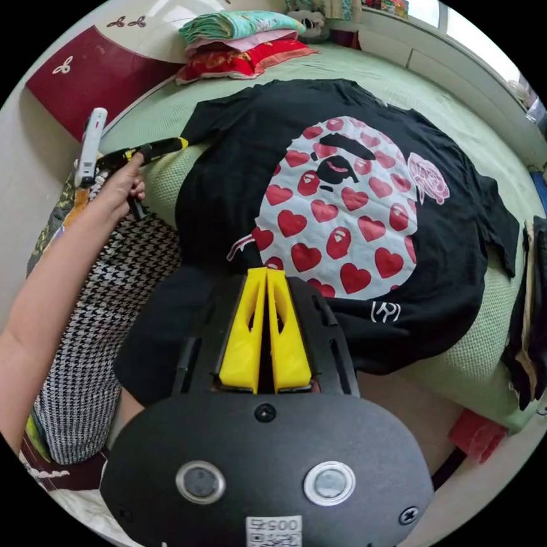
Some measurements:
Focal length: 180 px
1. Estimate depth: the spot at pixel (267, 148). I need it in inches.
Its depth is about 10.4 in.
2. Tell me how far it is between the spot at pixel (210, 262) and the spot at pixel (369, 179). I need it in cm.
Estimated: 29.1 cm.
